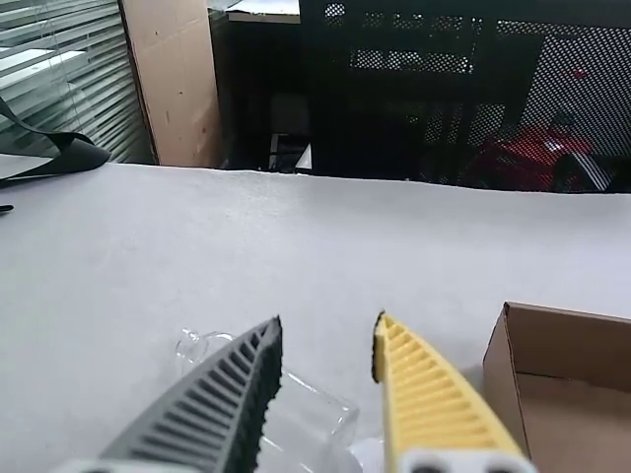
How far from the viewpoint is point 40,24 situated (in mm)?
661

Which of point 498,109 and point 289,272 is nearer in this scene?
point 289,272

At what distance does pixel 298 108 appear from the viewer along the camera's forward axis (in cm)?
164.0

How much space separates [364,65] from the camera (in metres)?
0.512

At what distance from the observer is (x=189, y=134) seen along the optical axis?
3.641ft

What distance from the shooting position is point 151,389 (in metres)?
0.256

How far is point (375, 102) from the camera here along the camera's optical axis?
0.548 meters

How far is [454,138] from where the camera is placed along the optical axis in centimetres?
56.9

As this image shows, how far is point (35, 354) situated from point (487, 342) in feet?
0.938

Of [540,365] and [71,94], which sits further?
[71,94]

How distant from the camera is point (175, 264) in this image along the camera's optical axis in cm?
34.9

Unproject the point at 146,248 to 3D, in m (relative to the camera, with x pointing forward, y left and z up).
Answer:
(0.364, 0.139, -0.010)

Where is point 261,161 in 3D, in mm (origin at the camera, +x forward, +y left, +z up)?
(1711, 210, 291)

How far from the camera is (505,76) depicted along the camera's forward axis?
50.4 cm

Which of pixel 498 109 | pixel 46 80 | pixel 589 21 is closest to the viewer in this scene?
pixel 589 21

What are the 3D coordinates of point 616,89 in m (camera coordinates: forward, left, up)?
(0.501, -0.339, 0.166)

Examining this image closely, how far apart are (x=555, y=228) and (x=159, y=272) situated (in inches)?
13.71

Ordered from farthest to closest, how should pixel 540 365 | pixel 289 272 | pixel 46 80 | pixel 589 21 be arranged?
pixel 46 80, pixel 589 21, pixel 289 272, pixel 540 365

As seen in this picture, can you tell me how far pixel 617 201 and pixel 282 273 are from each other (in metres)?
0.356

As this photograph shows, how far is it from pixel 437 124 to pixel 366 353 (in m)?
0.371

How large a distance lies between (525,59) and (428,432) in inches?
19.84

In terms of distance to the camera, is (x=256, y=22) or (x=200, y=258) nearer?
(x=200, y=258)

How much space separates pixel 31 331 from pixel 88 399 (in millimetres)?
76
